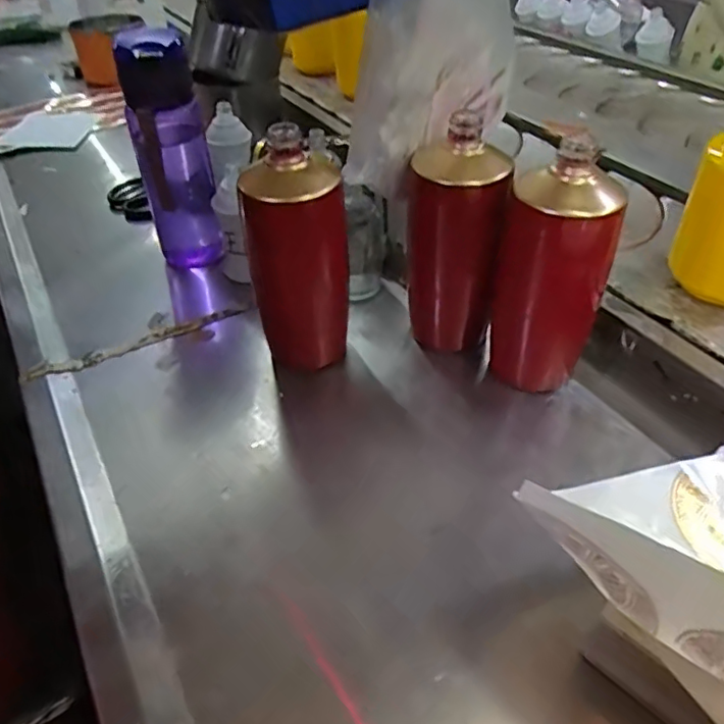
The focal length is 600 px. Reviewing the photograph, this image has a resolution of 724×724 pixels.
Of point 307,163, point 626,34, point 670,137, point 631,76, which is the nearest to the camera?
point 307,163

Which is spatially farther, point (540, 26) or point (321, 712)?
point (540, 26)

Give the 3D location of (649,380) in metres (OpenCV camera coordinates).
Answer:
(0.241, 0.016, 0.508)

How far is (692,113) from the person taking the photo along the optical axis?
814 millimetres

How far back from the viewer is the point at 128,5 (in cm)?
102.7

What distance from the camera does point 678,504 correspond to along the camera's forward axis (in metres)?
0.347

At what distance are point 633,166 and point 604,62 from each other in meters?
0.376

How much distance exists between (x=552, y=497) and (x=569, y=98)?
0.770 m

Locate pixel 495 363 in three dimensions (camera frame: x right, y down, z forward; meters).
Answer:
(0.116, 0.001, 0.526)

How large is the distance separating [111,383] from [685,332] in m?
0.496

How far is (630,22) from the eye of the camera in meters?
1.013

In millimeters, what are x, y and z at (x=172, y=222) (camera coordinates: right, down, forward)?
(-186, -137, 594)

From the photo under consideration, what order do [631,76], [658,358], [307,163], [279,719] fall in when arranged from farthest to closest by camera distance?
[631,76], [658,358], [307,163], [279,719]

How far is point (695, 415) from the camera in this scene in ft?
1.562

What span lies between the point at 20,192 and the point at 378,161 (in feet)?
1.939

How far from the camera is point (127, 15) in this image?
3.365ft

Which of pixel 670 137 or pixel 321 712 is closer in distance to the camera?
pixel 321 712

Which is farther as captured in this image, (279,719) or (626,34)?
(626,34)

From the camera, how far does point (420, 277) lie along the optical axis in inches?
20.73

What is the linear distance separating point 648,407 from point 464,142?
10.55 inches

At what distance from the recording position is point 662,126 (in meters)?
0.789

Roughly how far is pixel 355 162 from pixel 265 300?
12.9cm

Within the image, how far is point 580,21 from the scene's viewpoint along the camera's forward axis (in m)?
1.004
